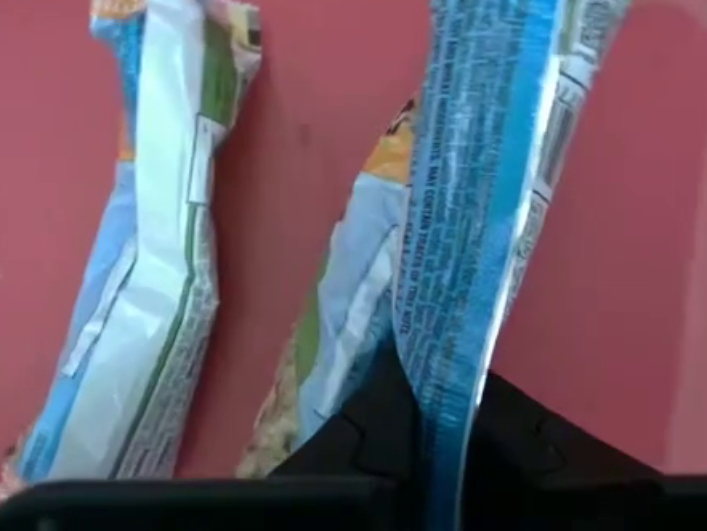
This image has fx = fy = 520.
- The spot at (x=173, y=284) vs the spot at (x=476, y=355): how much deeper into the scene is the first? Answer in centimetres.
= 4.2
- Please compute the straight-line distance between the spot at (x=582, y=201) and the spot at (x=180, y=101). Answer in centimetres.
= 10.0
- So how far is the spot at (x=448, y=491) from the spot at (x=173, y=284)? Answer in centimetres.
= 7.2
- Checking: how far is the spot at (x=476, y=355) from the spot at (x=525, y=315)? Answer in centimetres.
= 6.5
